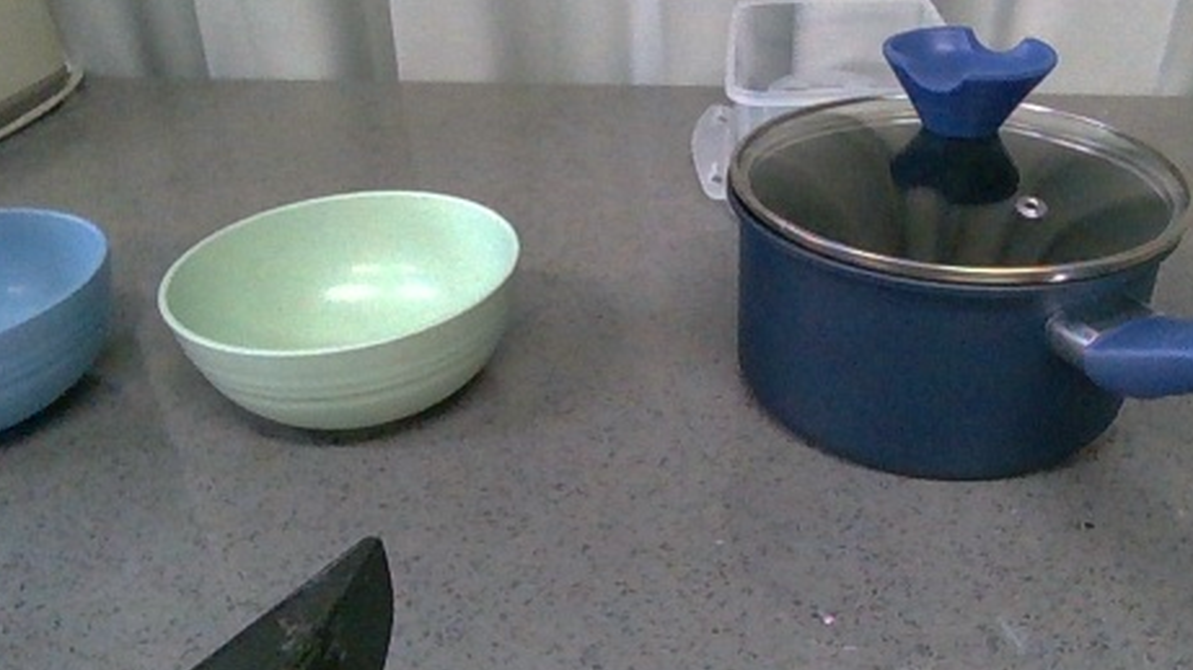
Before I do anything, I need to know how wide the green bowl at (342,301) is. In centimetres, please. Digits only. 12.3
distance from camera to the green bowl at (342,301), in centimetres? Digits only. 45.2
